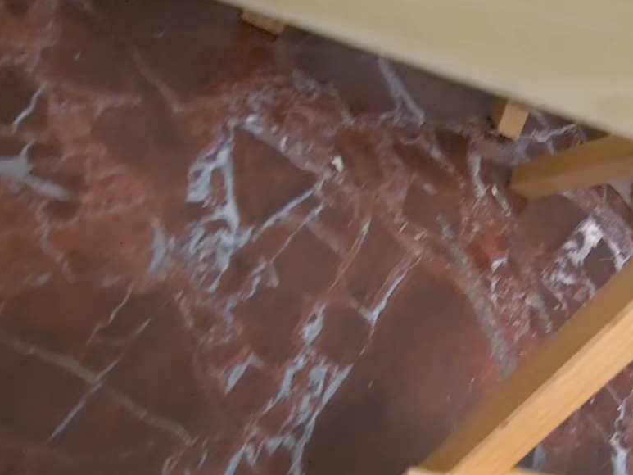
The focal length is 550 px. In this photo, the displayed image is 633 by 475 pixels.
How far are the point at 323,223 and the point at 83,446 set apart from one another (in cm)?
12.2

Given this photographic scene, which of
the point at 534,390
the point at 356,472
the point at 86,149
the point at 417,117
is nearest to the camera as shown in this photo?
the point at 534,390

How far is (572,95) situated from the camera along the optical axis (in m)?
0.108

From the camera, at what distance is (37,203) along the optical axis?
217 millimetres

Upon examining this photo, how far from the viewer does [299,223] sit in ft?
0.835

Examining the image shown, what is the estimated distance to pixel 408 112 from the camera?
321mm

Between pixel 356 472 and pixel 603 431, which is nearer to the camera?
pixel 356 472

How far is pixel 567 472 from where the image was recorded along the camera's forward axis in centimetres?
24.4

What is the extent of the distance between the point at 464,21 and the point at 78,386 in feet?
0.496

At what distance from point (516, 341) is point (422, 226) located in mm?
75

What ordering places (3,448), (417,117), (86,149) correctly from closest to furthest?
(3,448) < (86,149) < (417,117)

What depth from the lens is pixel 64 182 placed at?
224 mm

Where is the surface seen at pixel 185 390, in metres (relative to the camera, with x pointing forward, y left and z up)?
(0.202, 0.041, -0.049)

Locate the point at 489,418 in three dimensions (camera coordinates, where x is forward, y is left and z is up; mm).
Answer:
(162, -54, -53)

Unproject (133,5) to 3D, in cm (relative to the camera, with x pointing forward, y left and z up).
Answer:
(27.5, 6.8, 8.7)

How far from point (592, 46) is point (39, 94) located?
0.648 feet

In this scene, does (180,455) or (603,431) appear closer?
(180,455)

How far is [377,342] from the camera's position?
9.44 inches

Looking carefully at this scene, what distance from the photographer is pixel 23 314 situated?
198mm

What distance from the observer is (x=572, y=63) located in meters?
0.105

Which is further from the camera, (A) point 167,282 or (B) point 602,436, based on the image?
(B) point 602,436

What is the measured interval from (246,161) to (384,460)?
0.431ft
